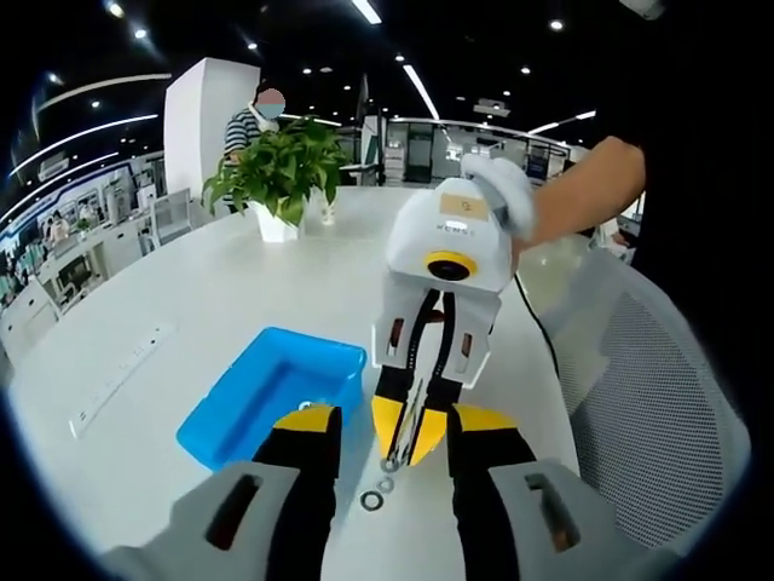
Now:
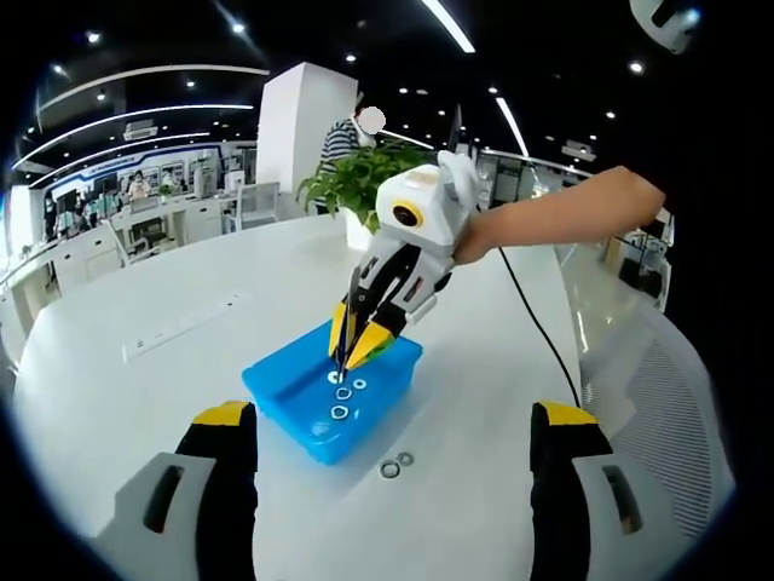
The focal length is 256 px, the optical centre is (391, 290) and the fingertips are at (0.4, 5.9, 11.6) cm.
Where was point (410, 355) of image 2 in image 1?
[353, 360]
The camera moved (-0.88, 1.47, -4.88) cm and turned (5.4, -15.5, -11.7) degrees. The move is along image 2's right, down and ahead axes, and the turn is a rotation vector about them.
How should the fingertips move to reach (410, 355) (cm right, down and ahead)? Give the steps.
Same point in image 1: (353, 360)
Lens distortion: small
With the camera's turn undone = (353, 360) rotated by (-5.4, 15.5, 11.7) degrees = (406, 383)
Disparity in y = 383 - 355 = 28 px
Pixels from centre = 383 - 290 = 93 px
Depth = (focal length * move down - pixels from centre * move ahead) / disparity = (256 * 1.47 - 93 * (-4.88)) / 28 = (376.32 - (-453.84)) / 28 = 830.16 / 28 = 29.6 cm
Right of the camera = (x - centre x) * depth / focal length = (410 - 391) * 29.6 / 256 = 2.2 cm
Down from the camera = (y - centre y) * depth / focal length = (355 - 290) * 29.6 / 256 = 7.5 cm
From the fingertips = (right, down, depth) - fingertips = (2.2, 7.5, 29.6) - (0.4, 5.9, 11.6) = (1.8, 1.6, 18.0) cm
Between the fingers? no
